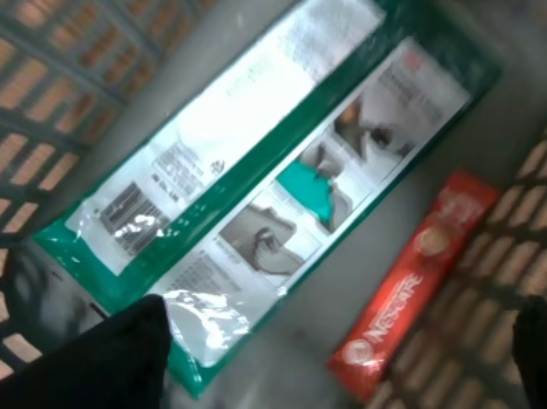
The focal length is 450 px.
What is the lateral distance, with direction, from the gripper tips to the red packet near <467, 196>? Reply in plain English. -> Relative to the jaws, the side-to-side position of the red packet near <467, 196> is 8.4 cm right.
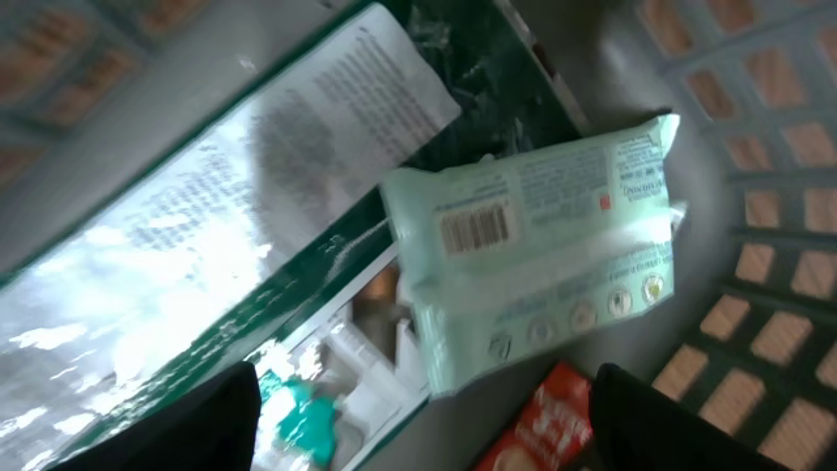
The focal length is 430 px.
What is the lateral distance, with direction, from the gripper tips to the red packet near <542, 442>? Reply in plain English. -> Relative to the jaws, the side-to-side position of the red packet near <542, 442> is 5.5 cm right.
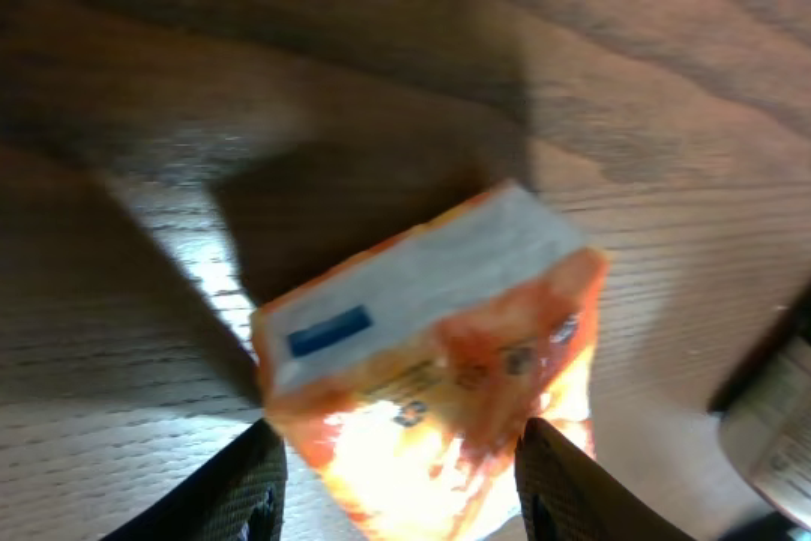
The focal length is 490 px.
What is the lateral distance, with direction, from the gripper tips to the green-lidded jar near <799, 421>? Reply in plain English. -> Relative to the jaws, the side-to-side position of the green-lidded jar near <799, 421> is 15.2 cm right.
